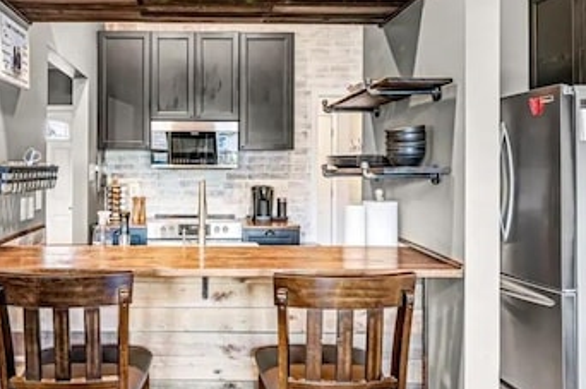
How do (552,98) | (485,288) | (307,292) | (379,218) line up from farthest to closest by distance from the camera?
1. (552,98)
2. (379,218)
3. (485,288)
4. (307,292)

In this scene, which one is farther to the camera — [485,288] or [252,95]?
[252,95]

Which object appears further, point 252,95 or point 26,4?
point 252,95

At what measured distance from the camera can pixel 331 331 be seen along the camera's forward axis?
264 cm

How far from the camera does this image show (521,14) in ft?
13.9

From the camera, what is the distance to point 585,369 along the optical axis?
3454mm

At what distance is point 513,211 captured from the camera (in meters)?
3.74

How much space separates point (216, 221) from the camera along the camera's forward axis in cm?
559

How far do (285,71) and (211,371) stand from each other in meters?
3.55

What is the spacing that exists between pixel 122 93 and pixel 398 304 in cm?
407

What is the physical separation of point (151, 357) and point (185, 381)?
251 mm

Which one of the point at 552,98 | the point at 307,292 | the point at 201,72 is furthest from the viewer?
the point at 201,72

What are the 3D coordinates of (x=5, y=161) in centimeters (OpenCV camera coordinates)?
(-129, -14, 278)

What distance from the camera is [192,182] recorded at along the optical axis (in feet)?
19.1

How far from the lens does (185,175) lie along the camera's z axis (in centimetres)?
579

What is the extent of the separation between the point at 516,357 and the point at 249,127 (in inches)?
111

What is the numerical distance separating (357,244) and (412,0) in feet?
3.43

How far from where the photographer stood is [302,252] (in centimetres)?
266

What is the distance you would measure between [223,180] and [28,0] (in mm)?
3457

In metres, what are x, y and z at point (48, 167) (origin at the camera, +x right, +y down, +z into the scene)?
(-1.24, -0.14, 3.17)

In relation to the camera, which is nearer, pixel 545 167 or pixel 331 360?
pixel 331 360

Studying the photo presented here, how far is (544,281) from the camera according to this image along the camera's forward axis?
139 inches

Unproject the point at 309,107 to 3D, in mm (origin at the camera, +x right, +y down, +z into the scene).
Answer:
(132, -774, 5774)
